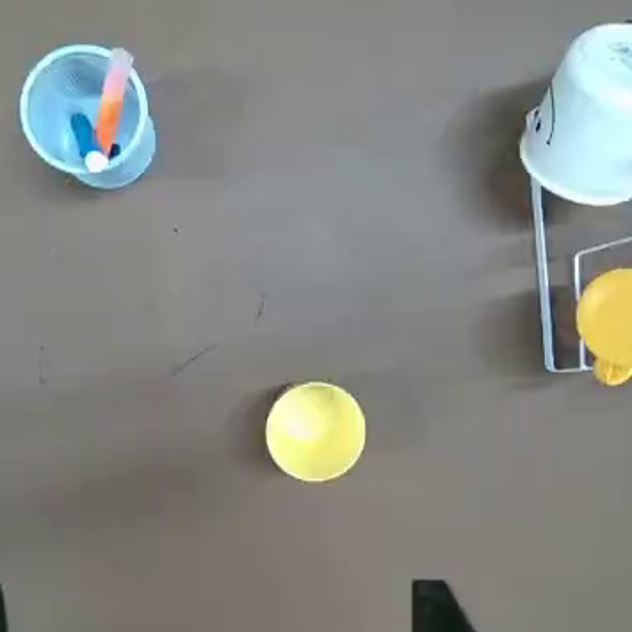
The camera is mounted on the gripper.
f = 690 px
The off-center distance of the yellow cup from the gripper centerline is 5.8 cm to the right.
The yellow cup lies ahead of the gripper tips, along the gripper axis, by 38.6 cm.
